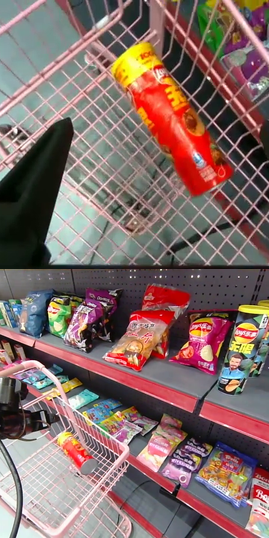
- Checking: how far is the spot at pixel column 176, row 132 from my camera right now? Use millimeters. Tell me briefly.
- Roughly 284 millimeters from the viewpoint.
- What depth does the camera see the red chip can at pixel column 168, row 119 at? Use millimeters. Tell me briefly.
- Roughly 286 millimeters from the viewpoint.
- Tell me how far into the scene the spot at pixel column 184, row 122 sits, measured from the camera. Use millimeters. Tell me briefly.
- About 284 millimeters.
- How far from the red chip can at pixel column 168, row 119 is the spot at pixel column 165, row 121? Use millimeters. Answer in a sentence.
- It comes to 4 millimeters.
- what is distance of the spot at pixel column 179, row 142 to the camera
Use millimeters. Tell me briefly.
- About 284 millimeters.
